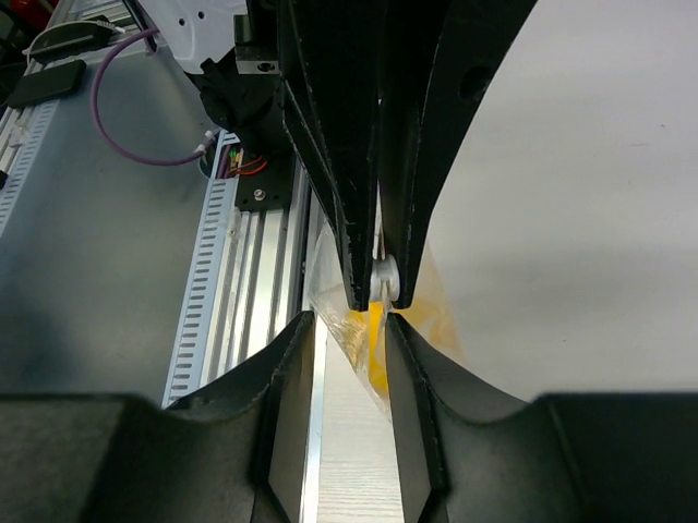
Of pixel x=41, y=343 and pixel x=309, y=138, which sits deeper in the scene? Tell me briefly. Pixel x=41, y=343 is more distant.
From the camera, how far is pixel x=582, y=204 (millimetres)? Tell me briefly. Estimated at 407 mm.
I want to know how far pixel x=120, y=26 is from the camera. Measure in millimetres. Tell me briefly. Estimated at 766 mm.
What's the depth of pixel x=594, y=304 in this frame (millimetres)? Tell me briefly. 367 mm or so.
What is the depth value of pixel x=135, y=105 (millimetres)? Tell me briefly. That's 658 mm.
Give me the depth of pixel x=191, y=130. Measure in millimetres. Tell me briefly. Depth: 599 mm.
